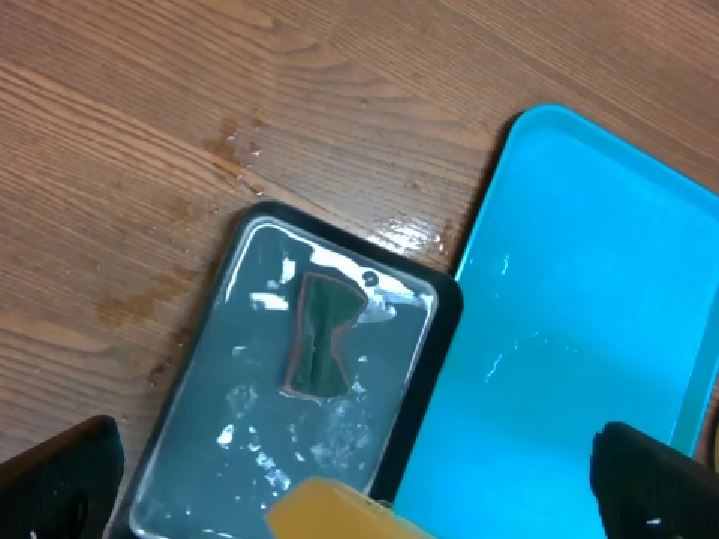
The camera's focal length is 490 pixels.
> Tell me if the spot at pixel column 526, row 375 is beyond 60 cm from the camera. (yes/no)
no
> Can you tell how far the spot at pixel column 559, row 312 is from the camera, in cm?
45.2 cm or so.
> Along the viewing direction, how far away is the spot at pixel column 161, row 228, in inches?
The camera is 14.4 in from the spot at pixel column 161, row 228.
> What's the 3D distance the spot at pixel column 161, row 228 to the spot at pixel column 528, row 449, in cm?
That's roughly 36.8 cm.
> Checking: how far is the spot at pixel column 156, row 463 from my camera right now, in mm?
The camera is 356 mm from the spot at pixel column 156, row 463.
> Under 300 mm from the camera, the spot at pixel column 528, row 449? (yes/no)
no
